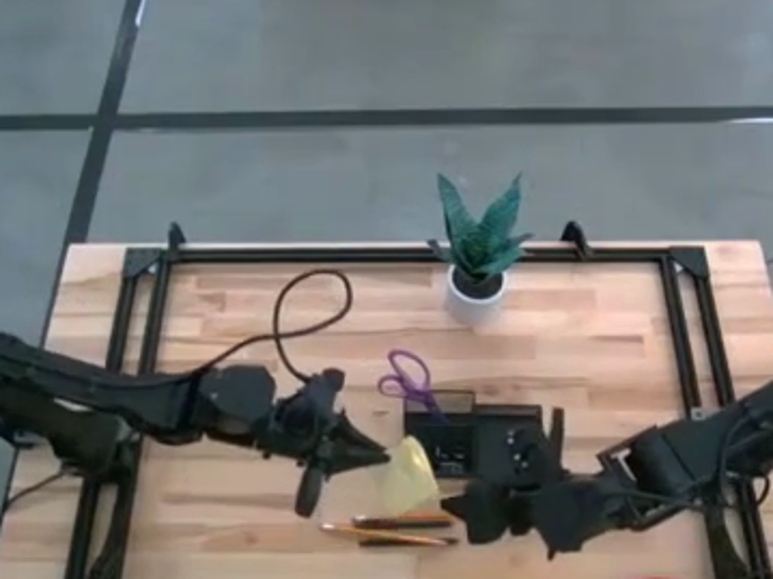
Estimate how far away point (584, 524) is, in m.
0.603
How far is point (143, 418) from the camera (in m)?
0.737
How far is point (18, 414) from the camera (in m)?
0.798
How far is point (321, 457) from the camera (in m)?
0.773
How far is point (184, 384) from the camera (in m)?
0.770
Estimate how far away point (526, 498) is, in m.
0.713
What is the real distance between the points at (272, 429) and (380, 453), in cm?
13.2
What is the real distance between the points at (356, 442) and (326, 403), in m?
0.088
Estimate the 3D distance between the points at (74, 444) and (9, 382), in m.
0.213
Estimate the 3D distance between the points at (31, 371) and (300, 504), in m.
0.306
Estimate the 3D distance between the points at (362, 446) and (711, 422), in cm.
38.0
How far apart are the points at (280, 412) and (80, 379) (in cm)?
21.3
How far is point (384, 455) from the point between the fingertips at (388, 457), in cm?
1.0
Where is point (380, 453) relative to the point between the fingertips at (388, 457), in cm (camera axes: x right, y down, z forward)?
-1.0, -0.6, -0.9
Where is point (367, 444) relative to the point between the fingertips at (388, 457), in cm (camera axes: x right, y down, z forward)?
-2.5, -1.7, -1.0
